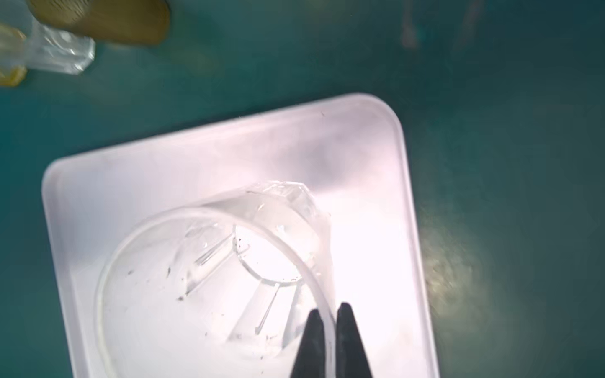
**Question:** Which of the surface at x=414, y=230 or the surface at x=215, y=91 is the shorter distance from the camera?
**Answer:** surface at x=414, y=230

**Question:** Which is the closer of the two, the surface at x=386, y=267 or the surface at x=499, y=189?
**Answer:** surface at x=499, y=189

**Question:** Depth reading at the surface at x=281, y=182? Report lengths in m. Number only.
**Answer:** 0.258

